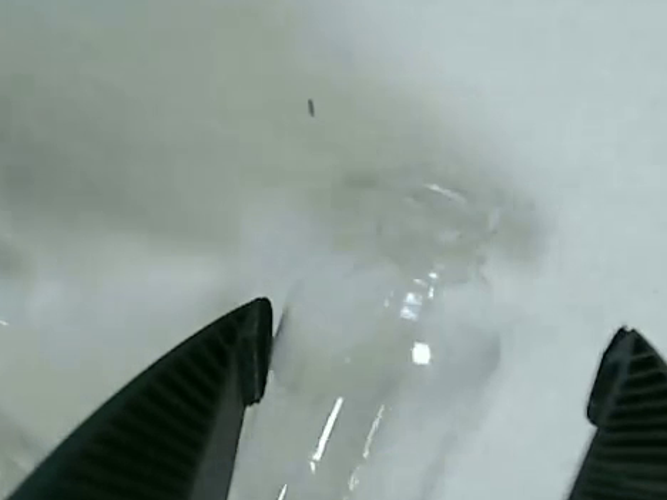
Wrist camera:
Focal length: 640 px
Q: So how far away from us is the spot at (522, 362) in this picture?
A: About 0.149 meters from the camera.
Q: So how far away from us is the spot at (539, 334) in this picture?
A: About 0.147 meters from the camera.
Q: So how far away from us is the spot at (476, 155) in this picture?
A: About 0.131 meters from the camera.
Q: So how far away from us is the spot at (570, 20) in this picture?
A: About 0.121 meters from the camera.
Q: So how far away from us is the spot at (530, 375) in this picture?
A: About 0.151 meters from the camera.
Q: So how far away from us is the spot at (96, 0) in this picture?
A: About 0.120 meters from the camera.
